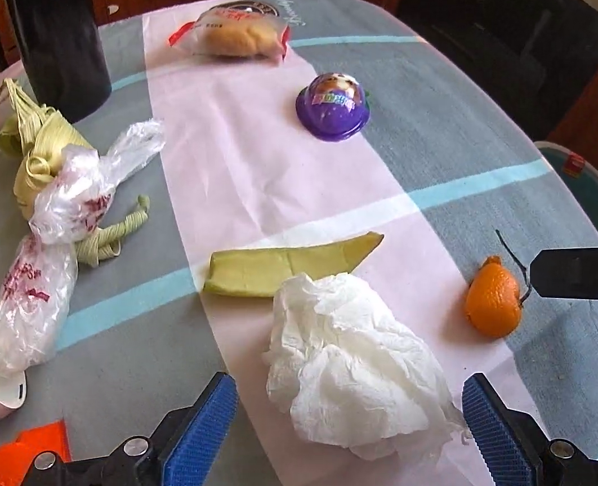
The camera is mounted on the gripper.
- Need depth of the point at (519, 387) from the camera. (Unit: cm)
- It's about 14.3 centimetres away.
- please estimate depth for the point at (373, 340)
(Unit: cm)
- About 12.0 centimetres.
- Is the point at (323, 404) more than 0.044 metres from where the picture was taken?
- Yes
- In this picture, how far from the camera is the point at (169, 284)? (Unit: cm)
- It's about 16.1 centimetres away.
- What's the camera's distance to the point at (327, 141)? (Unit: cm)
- Estimated at 22.2 centimetres.
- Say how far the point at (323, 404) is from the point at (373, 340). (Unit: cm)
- Around 2.9 centimetres, point to point.
